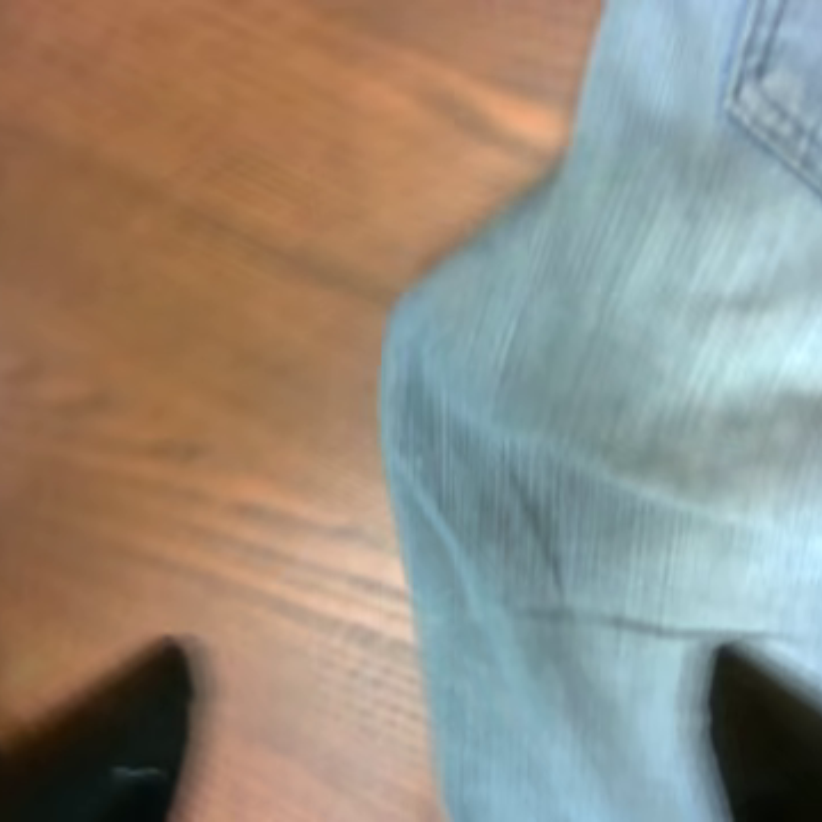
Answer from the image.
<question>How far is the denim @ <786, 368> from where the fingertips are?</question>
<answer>18.0 centimeters.</answer>
